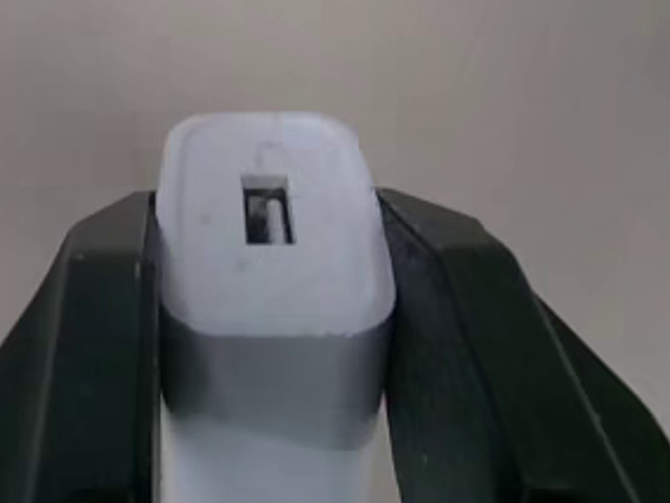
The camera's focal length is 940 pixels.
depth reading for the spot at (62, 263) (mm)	78
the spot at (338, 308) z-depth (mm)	86
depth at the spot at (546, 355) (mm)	74
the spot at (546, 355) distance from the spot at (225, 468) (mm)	36
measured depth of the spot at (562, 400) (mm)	72
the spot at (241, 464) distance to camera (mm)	94
